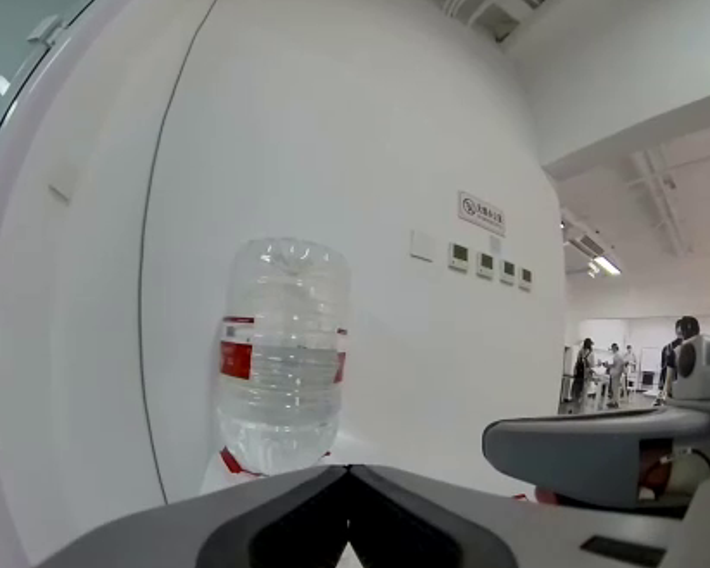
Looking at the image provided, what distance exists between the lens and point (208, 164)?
62.7 cm

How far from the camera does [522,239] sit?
1.099m

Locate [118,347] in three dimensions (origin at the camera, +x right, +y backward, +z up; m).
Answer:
(-0.556, -0.468, -0.127)

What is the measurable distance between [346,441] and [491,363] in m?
0.632

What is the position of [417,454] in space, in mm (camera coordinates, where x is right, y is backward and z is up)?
(212, -728, -556)

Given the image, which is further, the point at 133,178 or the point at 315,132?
the point at 315,132

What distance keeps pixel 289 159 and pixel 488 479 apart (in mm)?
1383

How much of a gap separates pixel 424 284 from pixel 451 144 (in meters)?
0.625

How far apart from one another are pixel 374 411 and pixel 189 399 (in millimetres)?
504

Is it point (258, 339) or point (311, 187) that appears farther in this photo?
point (311, 187)

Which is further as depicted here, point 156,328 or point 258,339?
point 156,328

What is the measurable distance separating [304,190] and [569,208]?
4.610 m

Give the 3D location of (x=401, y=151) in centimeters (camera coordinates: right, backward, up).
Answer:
(16.3, -89.0, 47.1)

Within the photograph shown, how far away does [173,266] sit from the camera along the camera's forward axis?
21.86 inches

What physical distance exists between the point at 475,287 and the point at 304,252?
0.711m

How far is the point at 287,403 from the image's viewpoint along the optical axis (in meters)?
0.389

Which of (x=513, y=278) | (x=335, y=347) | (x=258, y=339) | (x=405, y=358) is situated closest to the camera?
(x=258, y=339)

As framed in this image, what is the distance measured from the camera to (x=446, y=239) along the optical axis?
0.904 metres

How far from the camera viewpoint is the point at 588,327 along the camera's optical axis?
4.862 m

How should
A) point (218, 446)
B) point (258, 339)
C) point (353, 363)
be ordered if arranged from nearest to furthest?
point (258, 339)
point (218, 446)
point (353, 363)

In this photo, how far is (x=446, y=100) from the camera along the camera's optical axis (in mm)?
1055

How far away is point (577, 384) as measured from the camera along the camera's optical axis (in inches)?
172.68

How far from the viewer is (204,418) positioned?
515 mm
